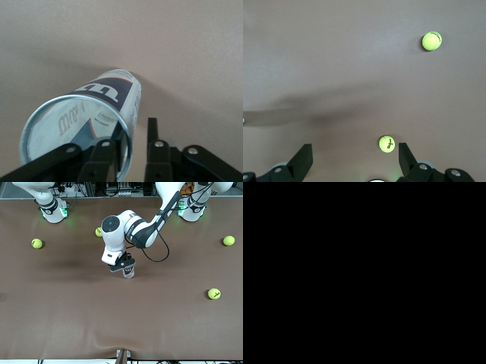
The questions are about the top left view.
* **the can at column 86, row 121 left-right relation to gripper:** Left.
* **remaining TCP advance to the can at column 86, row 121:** 4.3 cm.
